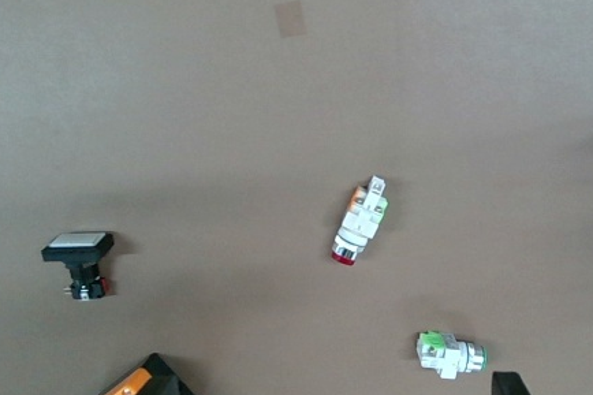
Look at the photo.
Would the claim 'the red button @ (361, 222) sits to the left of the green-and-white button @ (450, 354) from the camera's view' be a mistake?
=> No
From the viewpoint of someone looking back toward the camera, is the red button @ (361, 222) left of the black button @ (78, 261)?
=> Yes
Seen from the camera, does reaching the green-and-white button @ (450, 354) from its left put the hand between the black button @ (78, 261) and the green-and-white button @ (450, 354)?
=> Yes
